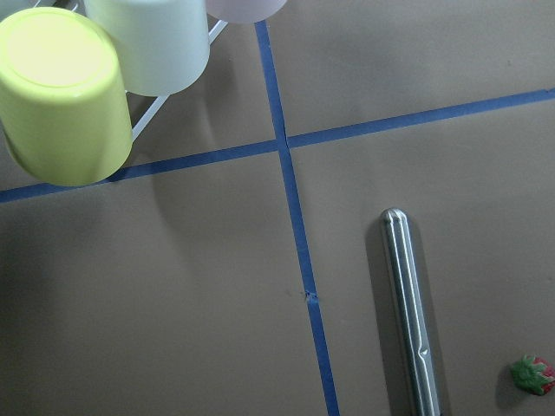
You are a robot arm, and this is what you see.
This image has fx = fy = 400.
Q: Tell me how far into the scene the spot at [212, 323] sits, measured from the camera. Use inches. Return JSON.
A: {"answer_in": 13.6}
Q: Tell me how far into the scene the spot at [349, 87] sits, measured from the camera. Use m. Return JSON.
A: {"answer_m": 0.344}
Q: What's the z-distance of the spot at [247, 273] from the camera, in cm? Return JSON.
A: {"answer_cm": 34.4}
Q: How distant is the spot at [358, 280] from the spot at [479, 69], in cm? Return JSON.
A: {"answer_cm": 20.8}
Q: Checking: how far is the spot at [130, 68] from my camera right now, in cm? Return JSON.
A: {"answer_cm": 23.3}
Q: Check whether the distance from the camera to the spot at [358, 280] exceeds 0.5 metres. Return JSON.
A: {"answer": false}
